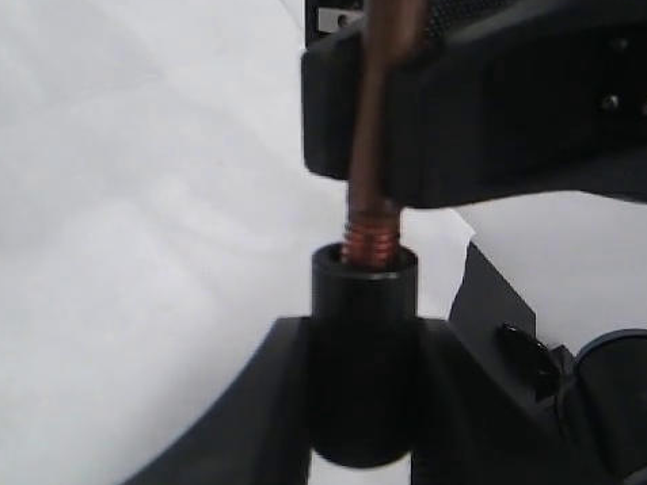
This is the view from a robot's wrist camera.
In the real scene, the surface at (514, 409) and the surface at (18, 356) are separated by 10 inches, point to point.
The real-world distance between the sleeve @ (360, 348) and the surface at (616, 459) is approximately 13 inches.
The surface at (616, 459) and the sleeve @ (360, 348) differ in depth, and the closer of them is the sleeve @ (360, 348).
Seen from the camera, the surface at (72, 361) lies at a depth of 12 inches.
